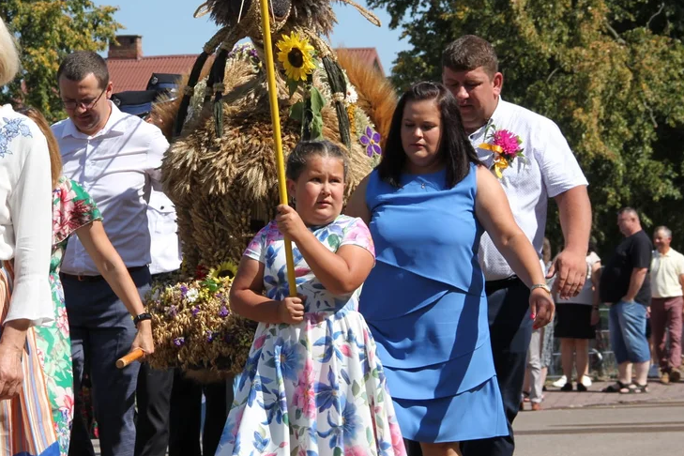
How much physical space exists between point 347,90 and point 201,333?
125 centimetres

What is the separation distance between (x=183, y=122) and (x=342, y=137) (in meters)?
0.96

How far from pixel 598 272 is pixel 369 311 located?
22.0 metres

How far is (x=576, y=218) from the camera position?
37.5ft

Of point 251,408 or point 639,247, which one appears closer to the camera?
point 251,408

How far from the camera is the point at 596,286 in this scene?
31.3m

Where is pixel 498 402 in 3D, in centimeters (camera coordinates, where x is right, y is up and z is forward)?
(60, -67, 1052)

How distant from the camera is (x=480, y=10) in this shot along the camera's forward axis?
51.1 metres

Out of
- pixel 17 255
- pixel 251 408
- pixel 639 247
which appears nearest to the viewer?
pixel 17 255

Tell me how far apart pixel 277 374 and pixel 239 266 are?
0.51 metres

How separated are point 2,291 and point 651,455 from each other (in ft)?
35.0

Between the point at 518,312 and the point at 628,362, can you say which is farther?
the point at 628,362

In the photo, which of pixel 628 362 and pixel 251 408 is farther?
pixel 628 362

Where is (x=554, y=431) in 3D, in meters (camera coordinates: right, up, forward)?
(1.76, -1.68, 22.64)

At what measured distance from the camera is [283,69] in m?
11.8

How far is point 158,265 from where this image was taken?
14.1 metres

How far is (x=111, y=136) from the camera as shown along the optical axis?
12.8 metres

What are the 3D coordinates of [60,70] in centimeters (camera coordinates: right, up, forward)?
(-134, 75, 1299)

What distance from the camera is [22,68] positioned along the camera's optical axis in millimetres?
8721

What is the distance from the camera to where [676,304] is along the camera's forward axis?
106 ft

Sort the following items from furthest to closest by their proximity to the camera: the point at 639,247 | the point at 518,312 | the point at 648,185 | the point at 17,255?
the point at 648,185
the point at 639,247
the point at 518,312
the point at 17,255

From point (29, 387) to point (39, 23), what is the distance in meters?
67.8

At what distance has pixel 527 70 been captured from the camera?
50.6 m
